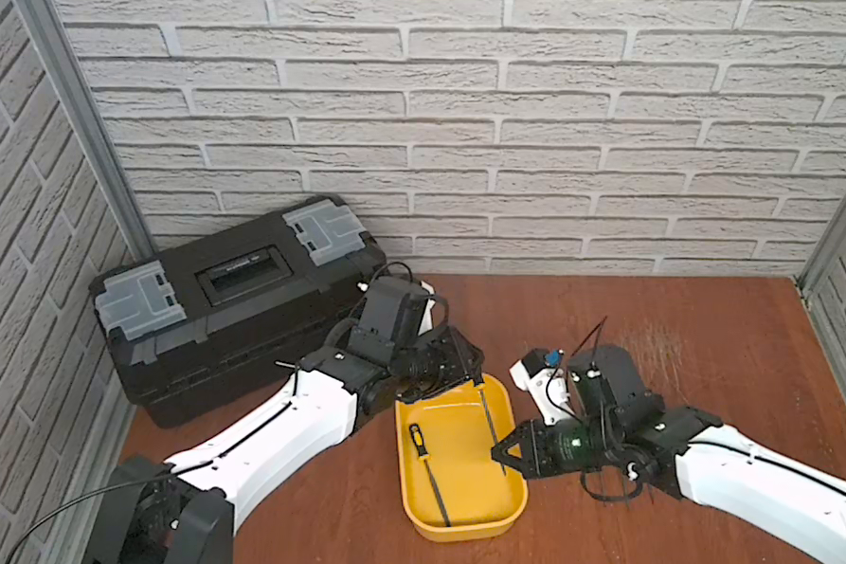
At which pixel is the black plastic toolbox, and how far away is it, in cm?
(218, 325), 94.1 cm
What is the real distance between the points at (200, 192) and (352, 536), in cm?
62.2
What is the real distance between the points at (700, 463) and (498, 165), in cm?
64.7
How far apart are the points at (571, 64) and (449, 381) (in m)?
0.502
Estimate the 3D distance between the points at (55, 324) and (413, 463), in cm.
53.8
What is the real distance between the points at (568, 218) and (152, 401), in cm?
71.9
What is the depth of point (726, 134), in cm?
105.2
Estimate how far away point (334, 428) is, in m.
0.615
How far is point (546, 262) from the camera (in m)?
1.249
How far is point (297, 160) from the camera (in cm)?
109.2
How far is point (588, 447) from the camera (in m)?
0.733
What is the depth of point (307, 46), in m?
0.945
